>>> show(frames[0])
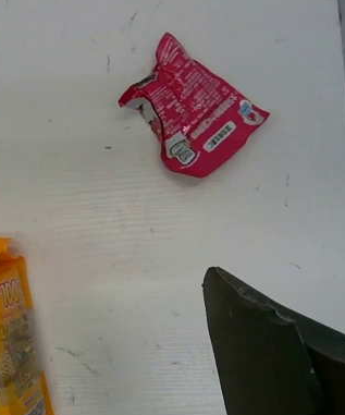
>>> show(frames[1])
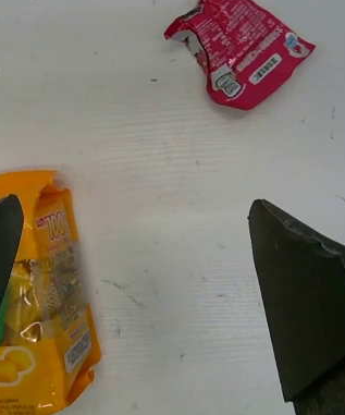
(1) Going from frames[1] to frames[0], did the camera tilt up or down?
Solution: Up
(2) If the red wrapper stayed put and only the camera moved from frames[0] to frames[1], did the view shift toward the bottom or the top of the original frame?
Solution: The bottom
